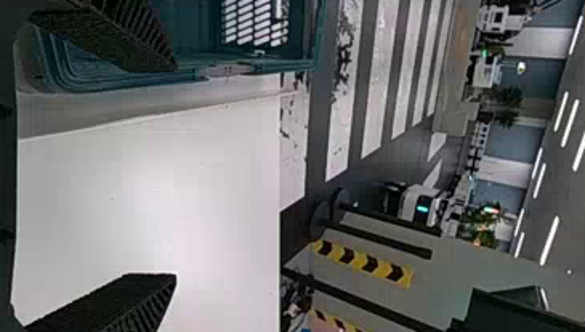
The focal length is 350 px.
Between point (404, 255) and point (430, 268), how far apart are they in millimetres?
206

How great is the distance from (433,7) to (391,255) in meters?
3.410

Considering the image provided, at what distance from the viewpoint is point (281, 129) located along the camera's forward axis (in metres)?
2.053

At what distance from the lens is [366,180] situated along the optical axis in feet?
11.863

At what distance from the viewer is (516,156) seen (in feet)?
42.417

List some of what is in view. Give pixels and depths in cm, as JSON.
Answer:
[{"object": "crate", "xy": [249, 64], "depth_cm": 32.7}]

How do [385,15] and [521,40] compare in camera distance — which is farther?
[521,40]

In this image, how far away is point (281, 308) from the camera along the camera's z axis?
8.128ft

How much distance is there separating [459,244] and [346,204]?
3.225 ft

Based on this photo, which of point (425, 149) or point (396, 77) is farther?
point (425, 149)

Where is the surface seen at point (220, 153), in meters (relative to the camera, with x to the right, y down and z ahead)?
(-0.111, -0.020, 0.544)

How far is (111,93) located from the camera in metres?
0.374

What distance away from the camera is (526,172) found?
42.009ft

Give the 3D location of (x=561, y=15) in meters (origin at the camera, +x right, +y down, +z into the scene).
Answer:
(9.223, -5.174, 11.497)

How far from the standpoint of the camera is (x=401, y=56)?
3.695 m

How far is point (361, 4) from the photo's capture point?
259.4 cm

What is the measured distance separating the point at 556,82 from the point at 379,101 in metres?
12.208

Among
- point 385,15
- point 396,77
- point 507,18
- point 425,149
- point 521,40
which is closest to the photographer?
point 385,15
